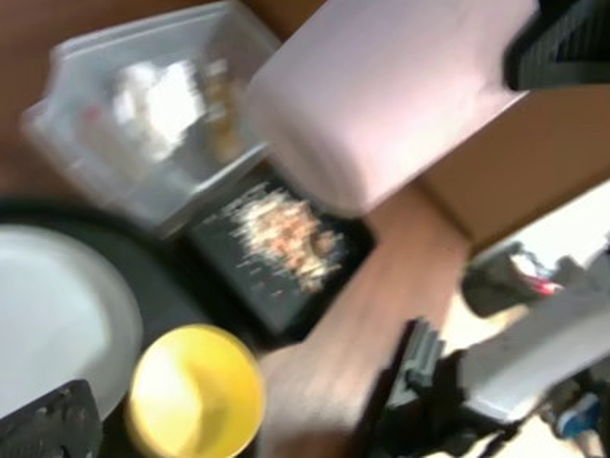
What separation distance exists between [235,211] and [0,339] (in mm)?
298

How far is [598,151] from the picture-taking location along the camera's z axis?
816 mm

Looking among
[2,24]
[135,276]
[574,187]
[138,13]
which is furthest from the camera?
[574,187]

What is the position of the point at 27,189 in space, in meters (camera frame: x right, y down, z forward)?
(-0.263, -0.038, 0.515)

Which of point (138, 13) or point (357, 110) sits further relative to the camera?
point (138, 13)

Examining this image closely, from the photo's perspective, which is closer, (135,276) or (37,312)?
(37,312)

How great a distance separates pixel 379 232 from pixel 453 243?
21.6cm

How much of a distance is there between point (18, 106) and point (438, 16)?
0.52 metres

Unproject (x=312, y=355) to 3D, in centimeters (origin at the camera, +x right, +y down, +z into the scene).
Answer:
(1.1, 15.2, 62.0)

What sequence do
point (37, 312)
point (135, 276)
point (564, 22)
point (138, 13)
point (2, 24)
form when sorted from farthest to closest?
point (138, 13)
point (2, 24)
point (135, 276)
point (37, 312)
point (564, 22)

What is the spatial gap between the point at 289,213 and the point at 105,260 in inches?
10.51

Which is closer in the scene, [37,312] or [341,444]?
[37,312]

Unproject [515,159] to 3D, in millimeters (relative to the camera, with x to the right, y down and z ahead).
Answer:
(381, -126, 897)

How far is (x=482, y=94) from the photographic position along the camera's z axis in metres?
0.17

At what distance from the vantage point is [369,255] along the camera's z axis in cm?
78.7

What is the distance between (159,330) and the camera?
1.693ft

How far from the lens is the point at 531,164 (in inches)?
34.88

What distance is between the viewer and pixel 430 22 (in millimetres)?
160

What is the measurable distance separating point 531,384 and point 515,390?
0.02 metres

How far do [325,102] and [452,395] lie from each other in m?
0.42

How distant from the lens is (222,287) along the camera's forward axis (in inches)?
22.00

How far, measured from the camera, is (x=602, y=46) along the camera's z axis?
17.0cm

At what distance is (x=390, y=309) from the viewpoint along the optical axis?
752 mm
